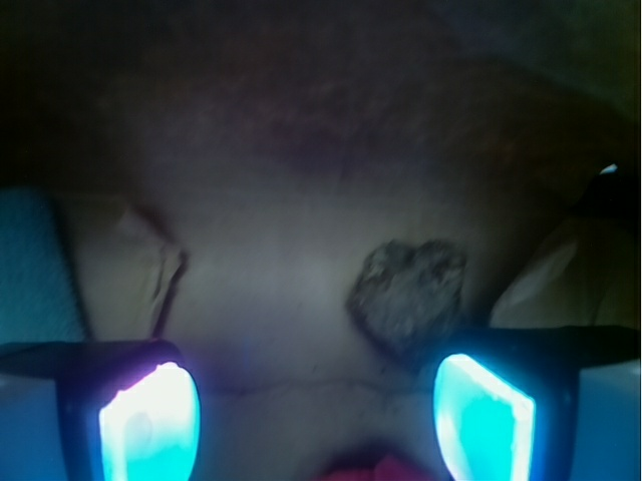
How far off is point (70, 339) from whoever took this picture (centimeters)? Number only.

8.3

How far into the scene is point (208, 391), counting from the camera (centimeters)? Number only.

9.7

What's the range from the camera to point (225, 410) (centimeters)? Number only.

9.7

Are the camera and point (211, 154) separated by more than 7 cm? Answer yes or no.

yes

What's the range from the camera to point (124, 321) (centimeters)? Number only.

9.3

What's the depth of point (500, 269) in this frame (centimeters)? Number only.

11.1

